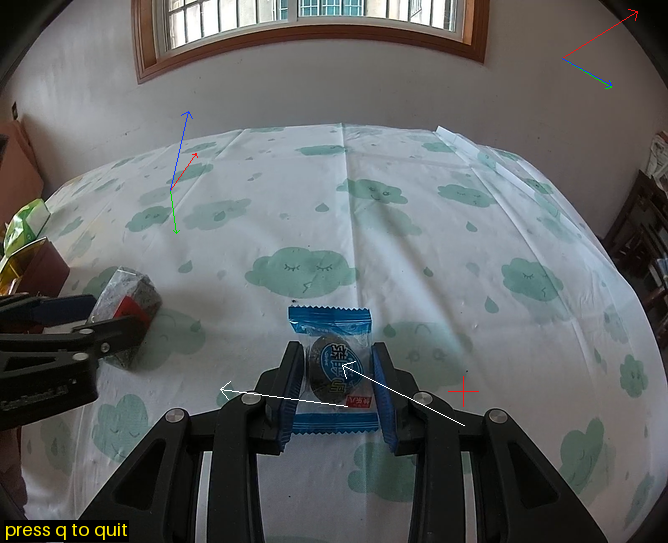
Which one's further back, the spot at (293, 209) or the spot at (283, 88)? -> spot at (283, 88)
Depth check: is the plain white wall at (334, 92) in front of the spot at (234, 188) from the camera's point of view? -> nope
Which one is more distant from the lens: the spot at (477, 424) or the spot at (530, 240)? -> spot at (530, 240)
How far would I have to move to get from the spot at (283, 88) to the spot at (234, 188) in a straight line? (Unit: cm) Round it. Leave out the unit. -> 89
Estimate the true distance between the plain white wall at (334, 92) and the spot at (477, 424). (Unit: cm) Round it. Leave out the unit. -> 109
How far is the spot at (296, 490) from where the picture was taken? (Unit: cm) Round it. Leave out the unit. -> 9
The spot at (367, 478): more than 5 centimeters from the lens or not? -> yep
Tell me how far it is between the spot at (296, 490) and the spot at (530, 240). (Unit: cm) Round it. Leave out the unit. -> 27
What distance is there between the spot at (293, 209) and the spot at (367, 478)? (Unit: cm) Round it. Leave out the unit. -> 20
